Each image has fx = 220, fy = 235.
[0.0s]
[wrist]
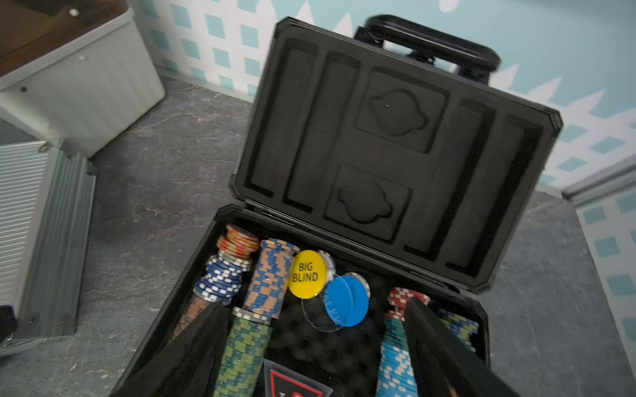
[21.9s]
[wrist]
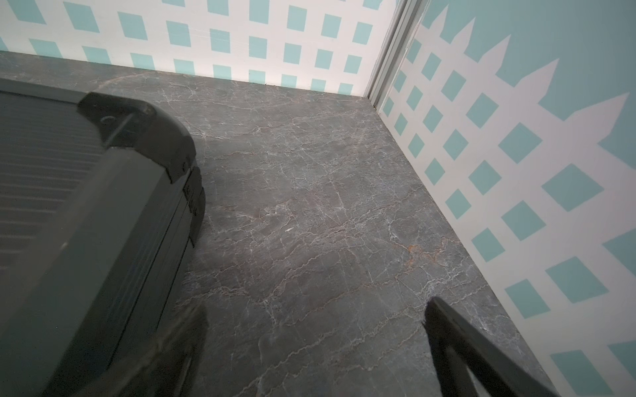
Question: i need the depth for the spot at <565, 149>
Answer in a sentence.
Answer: Its depth is about 20.9 cm.

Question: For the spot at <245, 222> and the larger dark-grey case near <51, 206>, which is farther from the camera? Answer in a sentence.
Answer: The spot at <245, 222> sits farther back.

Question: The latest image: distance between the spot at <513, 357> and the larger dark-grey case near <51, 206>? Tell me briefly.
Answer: Around 31.4 cm, point to point.

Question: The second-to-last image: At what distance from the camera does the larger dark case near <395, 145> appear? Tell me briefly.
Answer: Approximately 25.9 cm.

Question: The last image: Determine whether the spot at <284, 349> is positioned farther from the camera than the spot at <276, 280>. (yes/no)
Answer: No.

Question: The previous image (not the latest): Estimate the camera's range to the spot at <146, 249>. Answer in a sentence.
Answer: Its depth is about 28.5 cm.

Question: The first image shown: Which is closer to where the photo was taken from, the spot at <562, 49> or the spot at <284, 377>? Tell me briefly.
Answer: Going with the spot at <284, 377>.

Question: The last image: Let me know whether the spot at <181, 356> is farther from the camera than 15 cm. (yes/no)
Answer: No.

